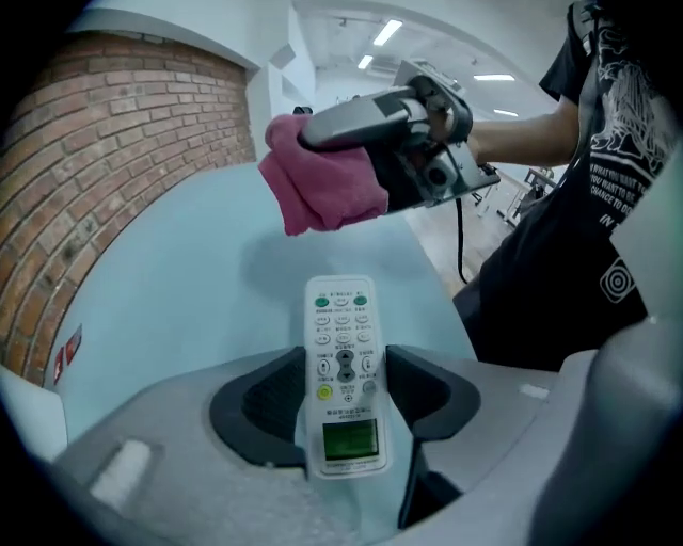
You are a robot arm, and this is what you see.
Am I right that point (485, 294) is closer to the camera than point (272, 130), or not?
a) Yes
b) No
b
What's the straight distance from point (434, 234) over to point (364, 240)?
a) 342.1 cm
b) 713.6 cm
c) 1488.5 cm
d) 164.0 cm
d
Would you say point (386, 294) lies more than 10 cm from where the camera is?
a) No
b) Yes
b
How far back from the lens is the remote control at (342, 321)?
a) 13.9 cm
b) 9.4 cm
b
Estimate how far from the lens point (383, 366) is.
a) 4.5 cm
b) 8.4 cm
b
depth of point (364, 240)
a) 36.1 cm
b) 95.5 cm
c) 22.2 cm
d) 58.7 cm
c
